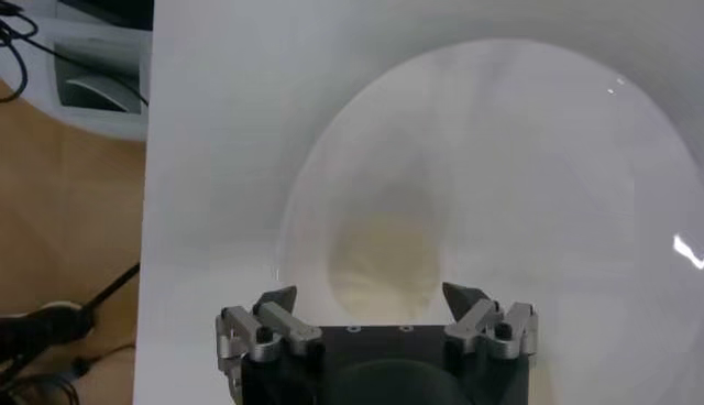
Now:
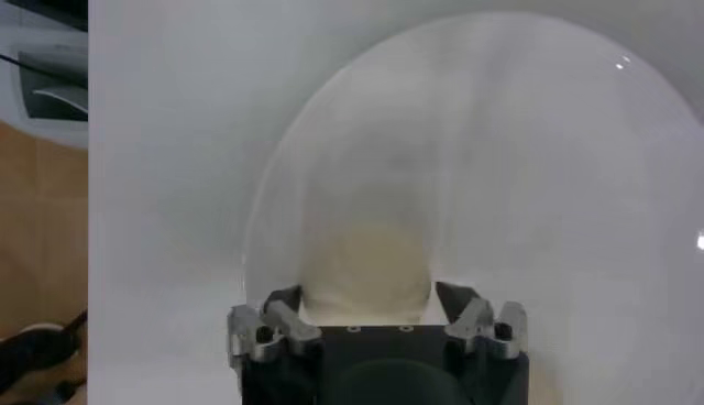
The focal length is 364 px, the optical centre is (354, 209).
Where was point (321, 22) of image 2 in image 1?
[354, 41]
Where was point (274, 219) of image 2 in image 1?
[305, 213]
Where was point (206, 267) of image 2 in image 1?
[242, 253]
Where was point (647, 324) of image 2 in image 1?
[631, 322]
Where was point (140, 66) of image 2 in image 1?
[193, 74]
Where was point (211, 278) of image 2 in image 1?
[246, 262]
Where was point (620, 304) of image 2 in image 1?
[608, 303]
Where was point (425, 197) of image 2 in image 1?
[437, 200]
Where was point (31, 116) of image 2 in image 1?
[63, 104]
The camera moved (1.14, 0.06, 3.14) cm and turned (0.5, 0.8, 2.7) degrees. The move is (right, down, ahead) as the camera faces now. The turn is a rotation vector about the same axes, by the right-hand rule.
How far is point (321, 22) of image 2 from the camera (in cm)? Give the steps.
Same point in image 1: (354, 41)
Lens distortion: small
Without the rotation = (354, 41) rotated by (-0.5, -0.8, -2.7) degrees = (341, 45)
Shift in y = 45 - 22 = 23 px
Pixels from centre = 45 - 209 = -164 px
Depth = (focal length · move down - pixels from centre · move ahead) / shift = (364 · 0.06 - (-164) · 3.14) / 23 = (21.84 - (-514.96)) / 23 = 536.8 / 23 = 23.3 cm
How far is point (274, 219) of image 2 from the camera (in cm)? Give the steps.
Same point in image 1: (305, 213)
Lens distortion: small
Without the rotation = (305, 213) rotated by (-0.5, -0.8, -2.7) degrees = (300, 219)
Shift in x = 300 - 274 = 26 px
Pixels from centre = 300 - 354 = -54 px
Depth = (focal length · move right - pixels from centre · move ahead) / shift = (364 · 1.14 - (-54) · 3.14) / 26 = (414.96 - (-169.56)) / 26 = 584.52 / 26 = 22.5 cm
